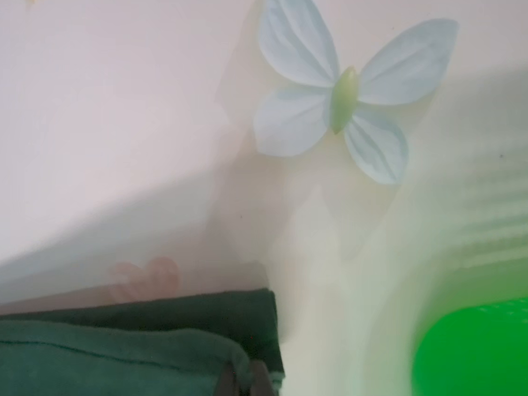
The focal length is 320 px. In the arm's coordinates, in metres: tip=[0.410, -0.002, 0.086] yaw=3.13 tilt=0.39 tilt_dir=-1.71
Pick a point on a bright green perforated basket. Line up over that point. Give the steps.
Bright green perforated basket: pixel (515, 363)
Going straight down, the gripper lands at: (237, 279)
Offset right in the picture ~ 0.109 m
Offset up in the picture ~ -0.014 m
Picture right, in the arm's axes = (cos(yaw), sin(yaw)) = (cos(3.13), sin(3.13)) = (-1.000, 0.012)
Picture up, in the arm's axes = (-sin(yaw), cos(yaw)) = (-0.012, -1.000)
Move = offset right * picture right + offset up * picture up = 0.109 * (-1.000, 0.012) + (-0.014) * (-0.012, -1.000) = (-0.109, 0.015) m
New position = tip + move = (0.410, -0.002) + (-0.109, 0.015) = (0.301, 0.013) m
Length of the move = sqrt((-0.109)**2 + 0.015**2) = 0.110 m
Already lined up (within 0.02 m)? 0.110 >= 0.02, so no
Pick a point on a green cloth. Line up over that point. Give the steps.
Green cloth: pixel (8, 389)
Going straight down, the gripper lands at: (237, 279)
Offset right in the picture ~ -0.114 m
Offset up in the picture ~ -0.046 m
Picture right, in the arm's axes = (cos(yaw), sin(yaw)) = (cos(3.13), sin(3.13)) = (-1.000, 0.012)
Picture up, in the arm's axes = (-sin(yaw), cos(yaw)) = (-0.012, -1.000)
Move = offset right * picture right + offset up * picture up = -0.114 * (-1.000, 0.012) + (-0.046) * (-0.012, -1.000) = (0.115, 0.045) m
New position = tip + move = (0.410, -0.002) + (0.115, 0.045) = (0.525, 0.043) m
Length of the move = sqrt(0.115**2 + 0.045**2) = 0.123 m
Already lined up (within 0.02 m)? 0.123 >= 0.02, so no
